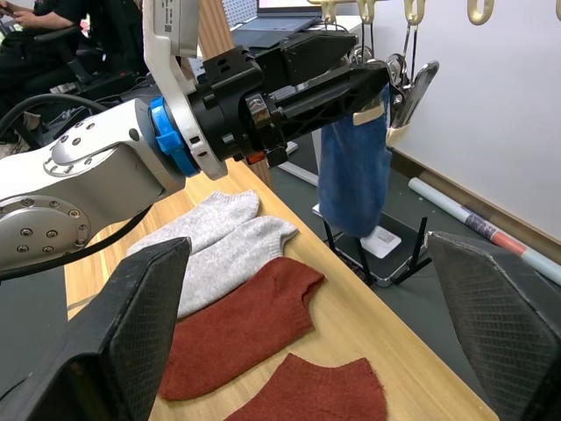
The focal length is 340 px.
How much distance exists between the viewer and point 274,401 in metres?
0.284

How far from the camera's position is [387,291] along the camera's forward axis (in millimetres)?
1031

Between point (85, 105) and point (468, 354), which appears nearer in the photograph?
point (468, 354)

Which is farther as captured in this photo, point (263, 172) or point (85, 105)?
point (263, 172)

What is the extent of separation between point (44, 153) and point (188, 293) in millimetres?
220

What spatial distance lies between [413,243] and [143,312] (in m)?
1.121

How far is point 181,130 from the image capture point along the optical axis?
18.7 centimetres

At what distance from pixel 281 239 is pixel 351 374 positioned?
0.172 m

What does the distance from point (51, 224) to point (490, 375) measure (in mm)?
210

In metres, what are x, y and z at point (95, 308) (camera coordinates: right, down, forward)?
(-0.036, 0.019, 0.066)

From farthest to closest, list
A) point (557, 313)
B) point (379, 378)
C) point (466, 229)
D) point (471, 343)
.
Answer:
point (466, 229)
point (379, 378)
point (471, 343)
point (557, 313)

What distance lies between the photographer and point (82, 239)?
204 millimetres

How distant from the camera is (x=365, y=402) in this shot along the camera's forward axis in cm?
26.8

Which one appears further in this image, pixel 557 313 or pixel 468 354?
pixel 468 354

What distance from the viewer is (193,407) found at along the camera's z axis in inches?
11.62

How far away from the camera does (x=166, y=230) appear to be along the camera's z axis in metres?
0.458

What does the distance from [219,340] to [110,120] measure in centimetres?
22.9

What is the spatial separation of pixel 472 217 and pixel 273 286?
3.338ft

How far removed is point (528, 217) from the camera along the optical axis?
3.367 feet

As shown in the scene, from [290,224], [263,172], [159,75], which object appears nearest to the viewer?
[159,75]

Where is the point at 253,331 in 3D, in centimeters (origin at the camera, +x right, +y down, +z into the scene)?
(-2.6, 12.0, 33.4)

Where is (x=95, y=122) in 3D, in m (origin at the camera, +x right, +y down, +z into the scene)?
(-0.107, -0.050, 0.195)

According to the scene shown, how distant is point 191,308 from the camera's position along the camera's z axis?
0.364 metres
